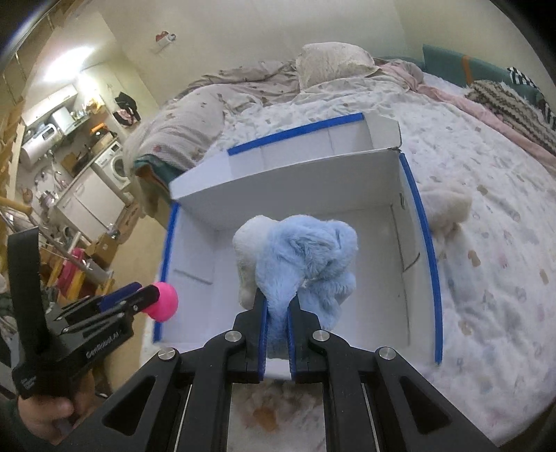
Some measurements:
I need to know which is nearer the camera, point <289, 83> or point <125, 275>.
point <289, 83>

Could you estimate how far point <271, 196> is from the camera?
30.8 cm

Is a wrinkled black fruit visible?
no

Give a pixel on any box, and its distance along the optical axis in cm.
<195, 250>, 35.0 cm

